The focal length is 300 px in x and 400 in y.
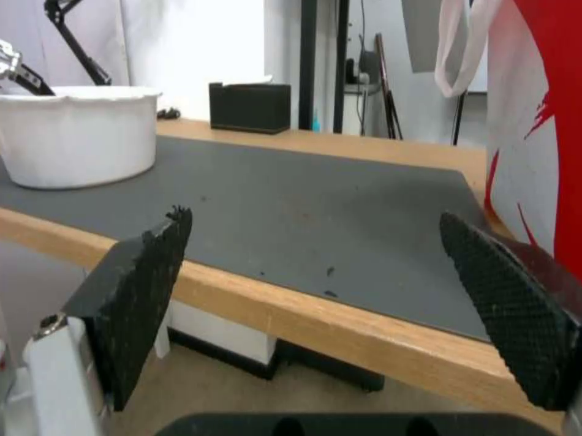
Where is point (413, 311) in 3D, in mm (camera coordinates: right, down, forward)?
(92, 53, 222)

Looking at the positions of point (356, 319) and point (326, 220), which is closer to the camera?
point (356, 319)

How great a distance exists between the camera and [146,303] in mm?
91

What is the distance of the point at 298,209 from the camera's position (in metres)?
0.382

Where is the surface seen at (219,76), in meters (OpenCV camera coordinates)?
(-0.232, -0.341, 0.965)

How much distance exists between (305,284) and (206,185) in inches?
10.08

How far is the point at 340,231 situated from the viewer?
333 millimetres

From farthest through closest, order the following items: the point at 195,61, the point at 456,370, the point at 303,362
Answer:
the point at 303,362 → the point at 195,61 → the point at 456,370

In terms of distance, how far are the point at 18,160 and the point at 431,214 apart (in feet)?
1.796

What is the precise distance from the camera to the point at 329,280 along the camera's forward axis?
0.845ft

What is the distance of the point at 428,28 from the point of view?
5.538 ft

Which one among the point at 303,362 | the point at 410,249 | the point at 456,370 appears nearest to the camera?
the point at 456,370

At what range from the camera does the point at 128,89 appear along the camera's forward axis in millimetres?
552

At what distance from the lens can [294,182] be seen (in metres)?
0.474

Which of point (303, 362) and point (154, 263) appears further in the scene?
point (303, 362)

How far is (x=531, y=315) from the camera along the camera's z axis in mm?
79

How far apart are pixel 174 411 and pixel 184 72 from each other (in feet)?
3.019

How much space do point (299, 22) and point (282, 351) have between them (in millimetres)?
987

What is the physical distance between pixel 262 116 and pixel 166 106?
1.537ft

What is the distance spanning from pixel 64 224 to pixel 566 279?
0.437 metres

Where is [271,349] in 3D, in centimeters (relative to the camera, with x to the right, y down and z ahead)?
(-8.2, 40.8, 122.8)

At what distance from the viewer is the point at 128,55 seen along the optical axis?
107.2 centimetres

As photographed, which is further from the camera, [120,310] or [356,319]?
[356,319]
